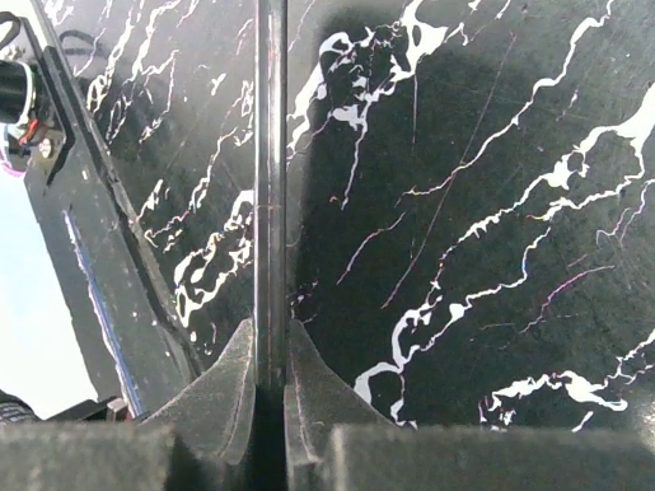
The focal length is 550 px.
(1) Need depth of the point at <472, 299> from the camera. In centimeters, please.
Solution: 24.1 centimeters from the camera.
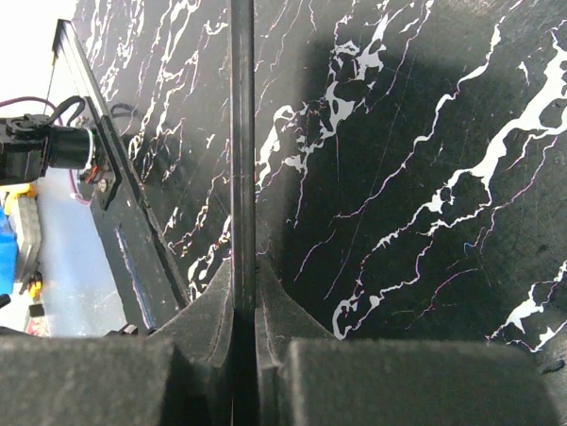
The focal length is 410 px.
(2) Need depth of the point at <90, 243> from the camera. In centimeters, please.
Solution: 62.1 centimeters from the camera.
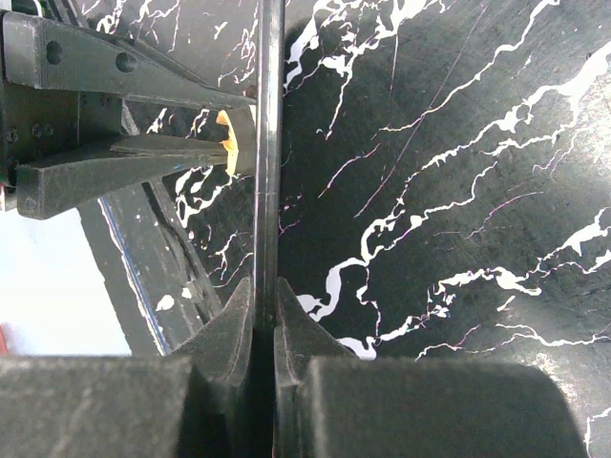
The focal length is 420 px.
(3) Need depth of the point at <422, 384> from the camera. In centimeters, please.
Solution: 3.4 centimeters from the camera.
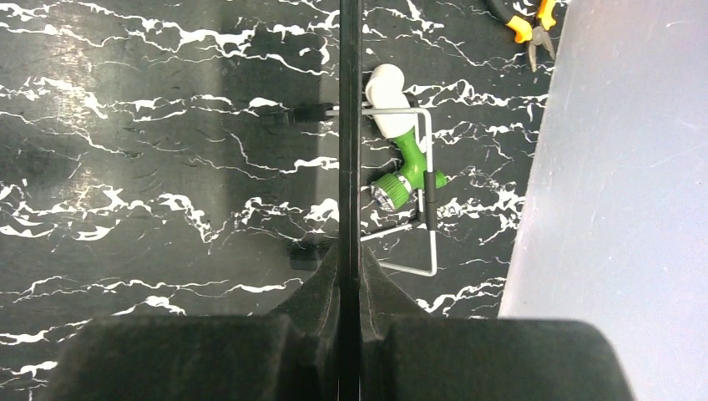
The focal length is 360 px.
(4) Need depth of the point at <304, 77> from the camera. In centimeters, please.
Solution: 35.6 centimeters from the camera.
